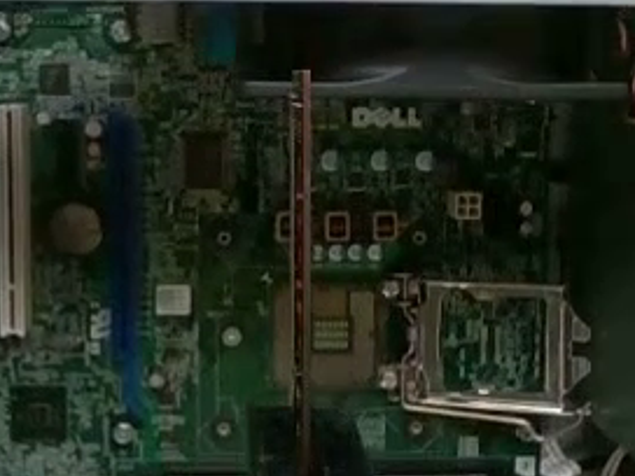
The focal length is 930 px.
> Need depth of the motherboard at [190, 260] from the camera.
The camera is 35.4 cm from the motherboard at [190, 260].
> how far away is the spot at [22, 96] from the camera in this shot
33.7 cm, roughly.
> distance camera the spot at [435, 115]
The camera is 35.5 cm from the spot at [435, 115].
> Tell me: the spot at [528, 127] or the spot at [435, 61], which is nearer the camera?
The spot at [435, 61] is closer to the camera.
